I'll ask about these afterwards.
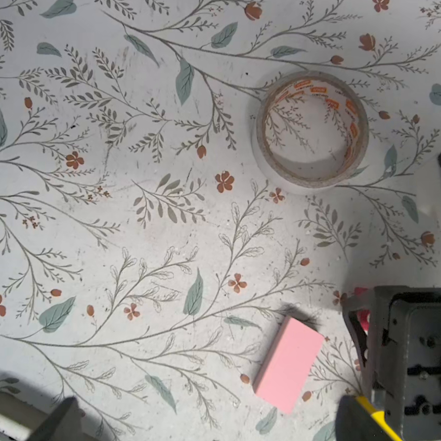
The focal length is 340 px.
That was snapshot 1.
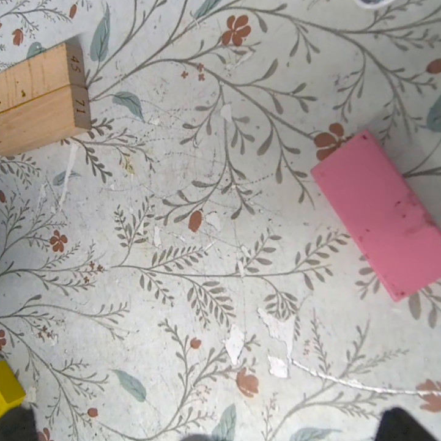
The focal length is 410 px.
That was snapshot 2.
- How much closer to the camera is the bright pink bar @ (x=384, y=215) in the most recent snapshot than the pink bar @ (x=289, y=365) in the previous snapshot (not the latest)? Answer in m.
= 0.093
